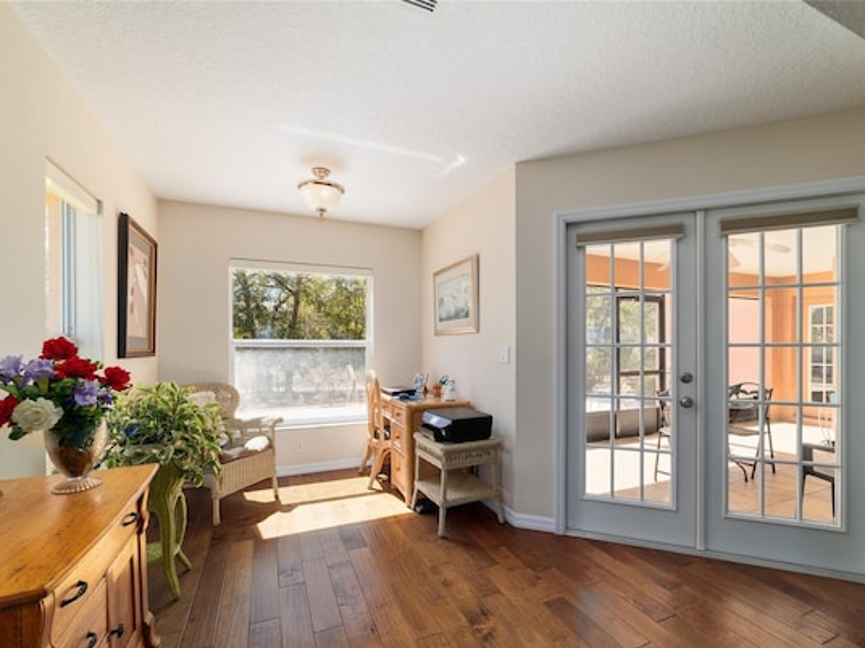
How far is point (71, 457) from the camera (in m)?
1.248
